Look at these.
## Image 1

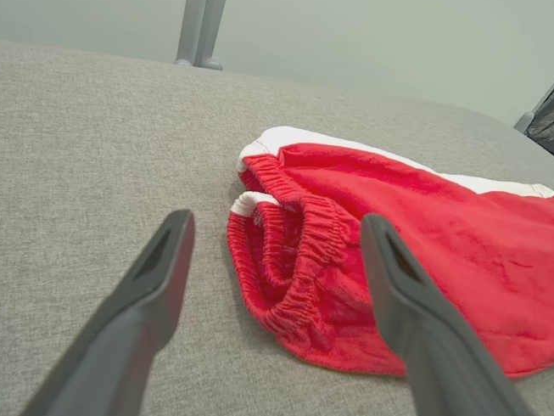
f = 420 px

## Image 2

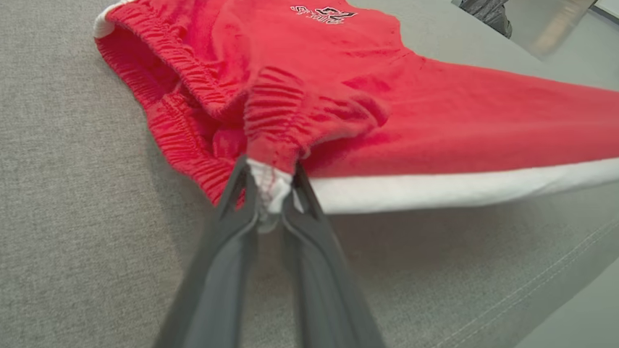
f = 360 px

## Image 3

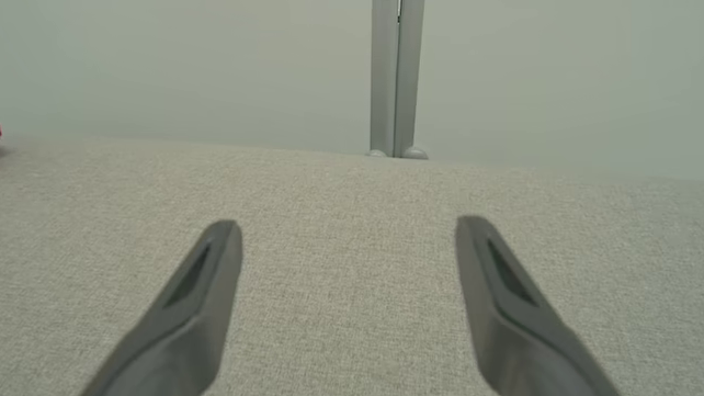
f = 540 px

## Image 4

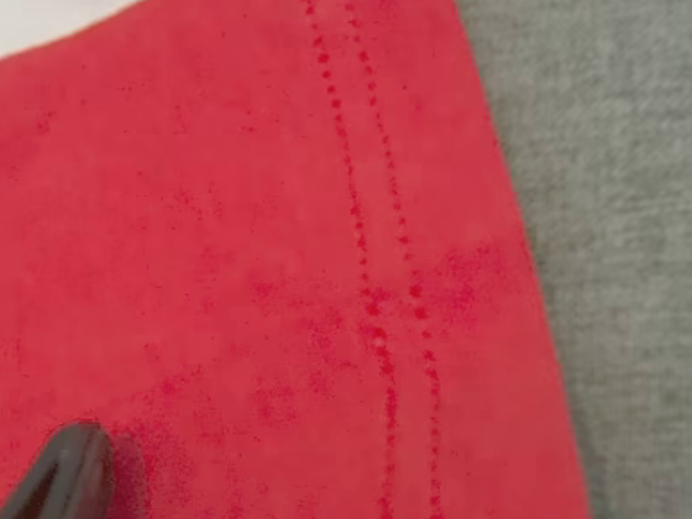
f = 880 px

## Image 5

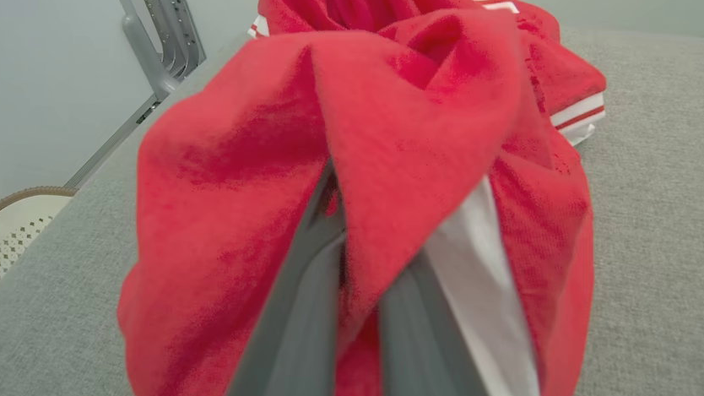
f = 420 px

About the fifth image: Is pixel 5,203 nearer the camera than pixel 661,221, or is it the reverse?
Closer: pixel 661,221
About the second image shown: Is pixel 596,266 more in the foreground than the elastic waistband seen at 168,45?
No.
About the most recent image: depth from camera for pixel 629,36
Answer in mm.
It's 347 millimetres away.
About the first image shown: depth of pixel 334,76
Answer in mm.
820 millimetres, roughly.
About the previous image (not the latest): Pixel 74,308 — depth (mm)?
Looks like 111 millimetres.
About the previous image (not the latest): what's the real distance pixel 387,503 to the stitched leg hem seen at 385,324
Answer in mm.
approx 20 millimetres
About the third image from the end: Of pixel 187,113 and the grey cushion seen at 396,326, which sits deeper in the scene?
pixel 187,113
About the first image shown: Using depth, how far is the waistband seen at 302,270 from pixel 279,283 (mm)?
Somewhere around 12 millimetres.
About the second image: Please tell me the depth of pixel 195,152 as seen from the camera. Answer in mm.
Close to 158 millimetres.
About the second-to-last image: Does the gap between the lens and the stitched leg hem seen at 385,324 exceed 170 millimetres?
No.
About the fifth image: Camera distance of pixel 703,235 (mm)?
Looks like 204 millimetres.
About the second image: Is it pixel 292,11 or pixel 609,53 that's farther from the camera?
Pixel 609,53 is more distant.
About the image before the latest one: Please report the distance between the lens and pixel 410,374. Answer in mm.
Its depth is about 98 millimetres.
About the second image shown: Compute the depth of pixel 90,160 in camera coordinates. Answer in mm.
I'd say 154 millimetres.
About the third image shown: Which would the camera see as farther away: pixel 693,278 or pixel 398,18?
Pixel 398,18.
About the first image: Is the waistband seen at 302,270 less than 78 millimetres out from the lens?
No.
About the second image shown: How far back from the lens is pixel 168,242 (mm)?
151 millimetres, roughly.
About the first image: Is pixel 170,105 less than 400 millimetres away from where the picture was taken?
Yes.
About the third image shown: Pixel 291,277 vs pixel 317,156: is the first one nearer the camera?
Yes.
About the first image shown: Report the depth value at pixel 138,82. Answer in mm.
Looks like 323 millimetres.
